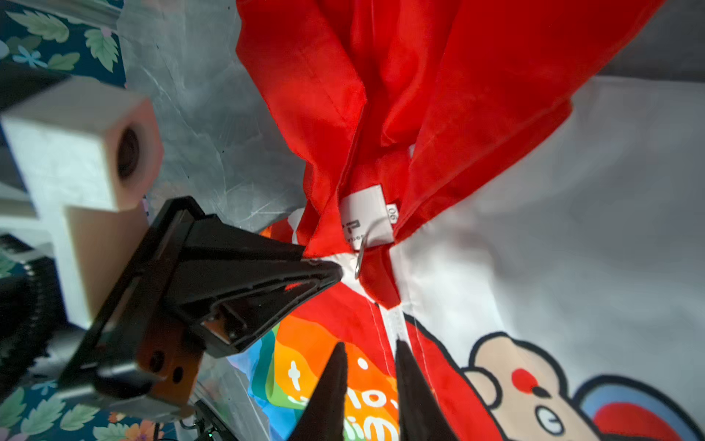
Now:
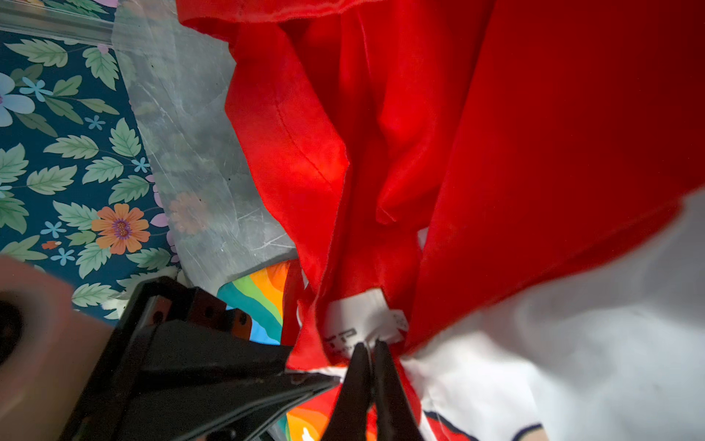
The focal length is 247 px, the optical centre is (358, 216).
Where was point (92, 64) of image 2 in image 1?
[92, 44]
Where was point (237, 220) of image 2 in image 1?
[225, 193]
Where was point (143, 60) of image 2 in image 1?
[147, 42]
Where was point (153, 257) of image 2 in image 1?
hidden
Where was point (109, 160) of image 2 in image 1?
hidden
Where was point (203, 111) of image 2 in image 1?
[204, 87]
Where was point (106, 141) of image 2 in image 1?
hidden
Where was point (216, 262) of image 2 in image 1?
hidden
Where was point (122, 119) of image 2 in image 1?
hidden
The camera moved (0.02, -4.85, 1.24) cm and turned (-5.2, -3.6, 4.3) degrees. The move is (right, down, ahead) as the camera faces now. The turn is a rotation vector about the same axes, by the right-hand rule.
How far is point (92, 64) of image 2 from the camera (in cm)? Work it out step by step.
Match in image 1: (92, 44)
Lens distortion: small, but non-square pixels can throw off triangulation
Depth ≈ 51.3 cm
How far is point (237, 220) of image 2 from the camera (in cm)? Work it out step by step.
Match in image 1: (225, 193)
Lens distortion: small
Without the rotation = (225, 193) rotated by (5.2, 3.6, -4.3) degrees = (241, 181)
Parallax in y = 181 − 220 = -39 px
Pixels from centre = 181 − 216 = -35 px
Depth = (focal length × move down − pixels from centre × move ahead) / parallax = (247 × (-4.85) − (-35) × 1.24) / (-39) = (-1197.95 − (-43.4)) / (-39) = -1154.55 / (-39) = 29.6 cm
